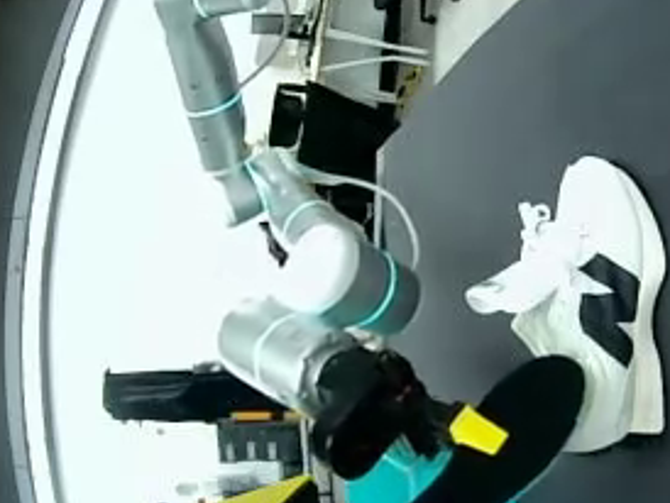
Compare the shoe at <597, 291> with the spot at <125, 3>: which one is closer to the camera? shoe at <597, 291>
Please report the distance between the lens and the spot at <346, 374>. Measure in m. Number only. 0.45
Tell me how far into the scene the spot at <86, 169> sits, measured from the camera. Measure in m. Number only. 3.43
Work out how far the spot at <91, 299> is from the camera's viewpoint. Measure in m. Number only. 3.31
